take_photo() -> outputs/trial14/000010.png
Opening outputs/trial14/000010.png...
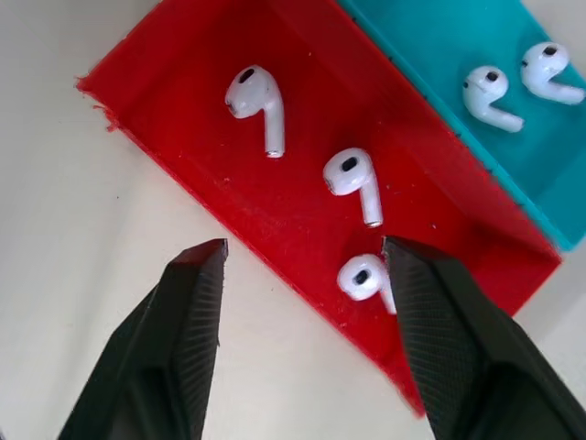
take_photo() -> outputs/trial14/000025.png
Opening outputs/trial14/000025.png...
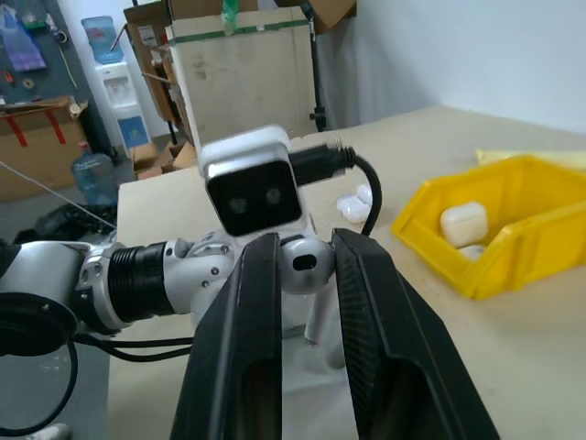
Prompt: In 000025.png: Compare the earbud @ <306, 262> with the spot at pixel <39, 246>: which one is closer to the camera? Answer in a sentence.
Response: It's the earbud @ <306, 262>.

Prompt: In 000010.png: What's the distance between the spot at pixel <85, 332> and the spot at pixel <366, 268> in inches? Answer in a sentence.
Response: It comes to 6 in.

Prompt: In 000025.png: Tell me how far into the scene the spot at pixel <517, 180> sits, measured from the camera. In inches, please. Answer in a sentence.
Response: The depth is 17 in.

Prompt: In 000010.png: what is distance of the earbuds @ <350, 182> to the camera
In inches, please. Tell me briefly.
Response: Approximately 7 in.

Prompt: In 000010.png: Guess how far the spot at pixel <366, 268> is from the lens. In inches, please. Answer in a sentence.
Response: I'd say 7 in.

